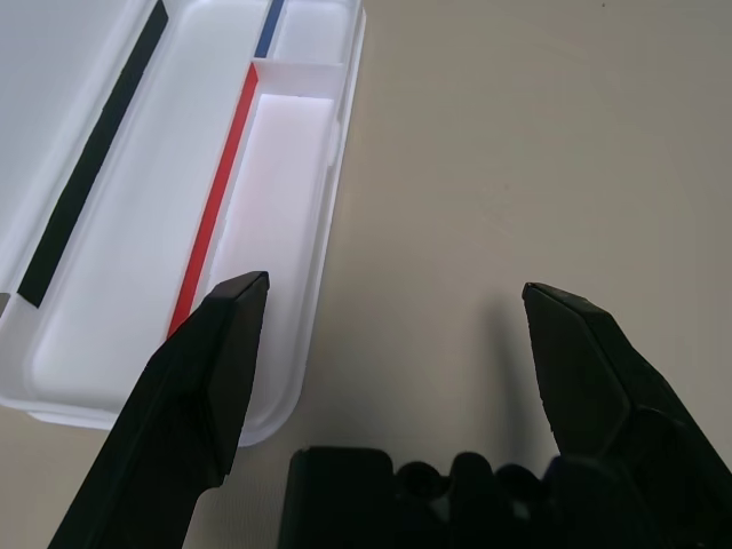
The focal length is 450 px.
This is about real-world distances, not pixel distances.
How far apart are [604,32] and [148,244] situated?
20.1 cm

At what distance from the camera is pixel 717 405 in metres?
0.127

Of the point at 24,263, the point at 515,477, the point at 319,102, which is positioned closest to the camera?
the point at 515,477

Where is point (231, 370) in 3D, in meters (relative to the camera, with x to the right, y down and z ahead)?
(-0.027, 0.019, 0.091)

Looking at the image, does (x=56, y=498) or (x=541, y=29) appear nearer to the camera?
(x=56, y=498)

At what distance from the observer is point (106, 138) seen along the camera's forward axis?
168mm

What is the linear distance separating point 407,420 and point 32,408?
10.7 cm

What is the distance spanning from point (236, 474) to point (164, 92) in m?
0.147

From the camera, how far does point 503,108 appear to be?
0.169 m

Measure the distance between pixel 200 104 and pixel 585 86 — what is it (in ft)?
0.491

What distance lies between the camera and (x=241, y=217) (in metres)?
0.156

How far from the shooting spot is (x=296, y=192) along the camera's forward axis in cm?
15.9

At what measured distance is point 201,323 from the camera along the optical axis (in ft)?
0.298

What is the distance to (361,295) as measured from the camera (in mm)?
139

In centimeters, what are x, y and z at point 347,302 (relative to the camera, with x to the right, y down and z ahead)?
(-0.6, 0.8, 13.8)

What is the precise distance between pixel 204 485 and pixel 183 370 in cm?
2.4

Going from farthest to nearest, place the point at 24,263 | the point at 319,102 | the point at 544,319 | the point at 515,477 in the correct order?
the point at 319,102, the point at 24,263, the point at 544,319, the point at 515,477

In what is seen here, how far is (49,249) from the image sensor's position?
14.7 centimetres

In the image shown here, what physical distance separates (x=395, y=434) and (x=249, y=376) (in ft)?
0.144

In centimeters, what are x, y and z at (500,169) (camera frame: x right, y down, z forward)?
(4.7, -3.7, 15.7)

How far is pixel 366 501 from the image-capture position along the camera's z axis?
0.057 meters

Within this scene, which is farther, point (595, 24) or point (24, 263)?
point (595, 24)
